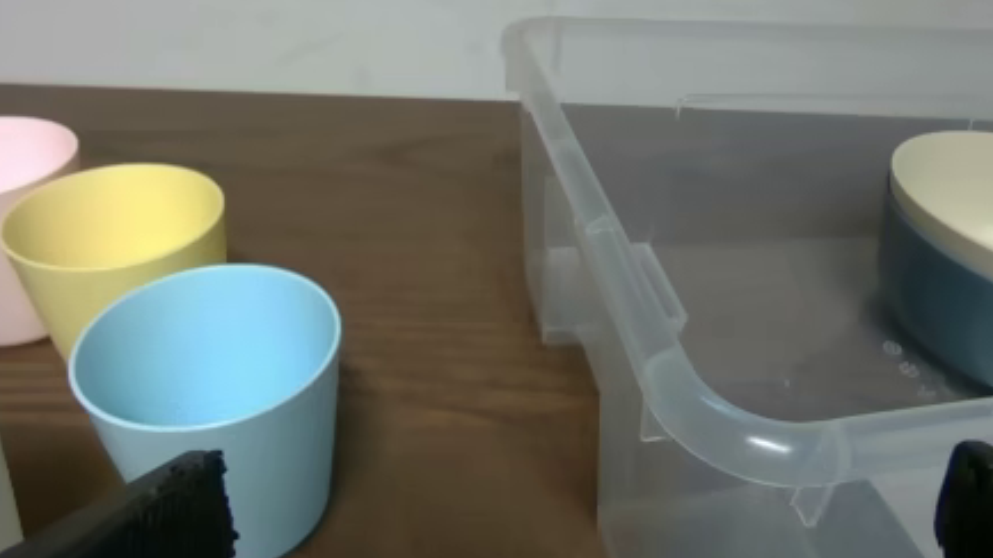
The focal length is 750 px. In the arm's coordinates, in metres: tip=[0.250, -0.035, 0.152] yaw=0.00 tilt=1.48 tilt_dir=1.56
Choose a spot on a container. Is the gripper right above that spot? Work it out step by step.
Container: pixel (715, 131)
Going straight down, the gripper lands: below the picture
Error right in the picture ≈ 0.091 m
Error up in the picture ≈ 0.318 m
Picture right, in the arm's axes = (cos(yaw), sin(yaw)) = (cos(0.00), sin(0.00)) = (1.000, 0.000)
Picture up, in the arm's axes = (-sin(yaw), cos(yaw)) = (0.000, 1.000)
Move = error right × picture right + error up × picture up = 0.091 × (1.000, 0.000) + 0.318 × (0.000, 1.000) = (0.091, 0.318) m
Target = tip + move = (0.250, -0.035) + (0.091, 0.318) = (0.341, 0.283) m
Length of the move = √(0.091² + 0.318²) = 0.331 m
Lined up (within 0.02 m)? 0.331 ≥ 0.02, so no
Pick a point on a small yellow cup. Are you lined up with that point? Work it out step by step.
Small yellow cup: pixel (115, 225)
Going straight down, the gripper lands: below the picture
Error right in the picture ≈ -0.182 m
Error up in the picture ≈ 0.204 m
Picture right, in the arm's axes = (cos(yaw), sin(yaw)) = (cos(0.00), sin(0.00)) = (1.000, 0.000)
Picture up, in the arm's axes = (-sin(yaw), cos(yaw)) = (0.000, 1.000)
Move = error right × picture right + error up × picture up = -0.182 × (1.000, 0.000) + 0.204 × (0.000, 1.000) = (-0.182, 0.204) m
Target = tip + move = (0.250, -0.035) + (-0.182, 0.204) = (0.068, 0.169) m
Length of the move = √((-0.182)² + 0.204²) = 0.273 m
Lined up (within 0.02 m)? 0.273 ≥ 0.02, so no
